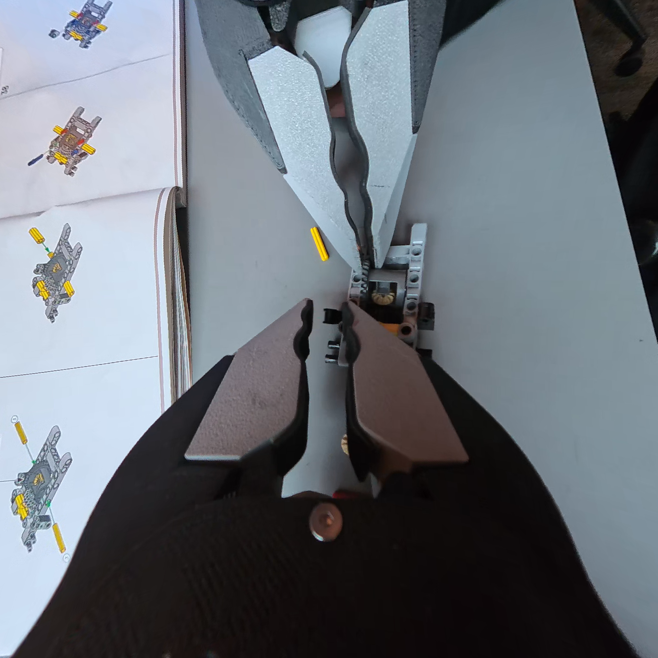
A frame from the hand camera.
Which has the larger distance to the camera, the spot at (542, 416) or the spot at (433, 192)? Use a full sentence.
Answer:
Between the spot at (542, 416) and the spot at (433, 192), the object deeper in the scene is the spot at (433, 192).
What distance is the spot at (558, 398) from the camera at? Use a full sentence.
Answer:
Seen from the camera, the spot at (558, 398) lies at a depth of 0.144 m.
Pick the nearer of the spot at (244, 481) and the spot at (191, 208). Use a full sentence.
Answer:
In the depth comparison of the spot at (244, 481) and the spot at (191, 208), the closer one is the spot at (244, 481).
